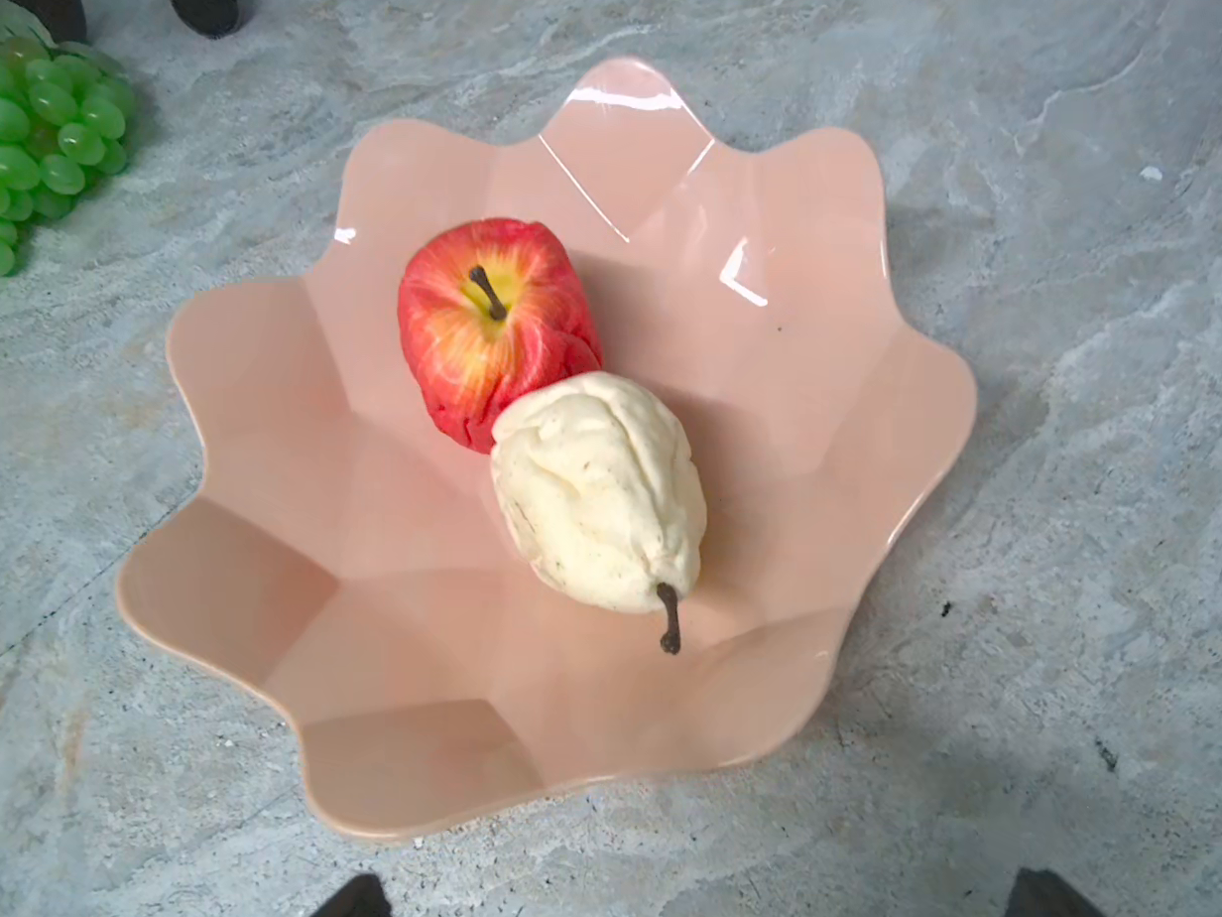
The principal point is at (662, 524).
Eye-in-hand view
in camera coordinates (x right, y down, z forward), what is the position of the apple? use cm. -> (-6.2, -6.3, 20.7)
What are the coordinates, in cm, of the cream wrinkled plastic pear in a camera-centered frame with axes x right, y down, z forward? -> (-2.7, -1.4, 17.9)
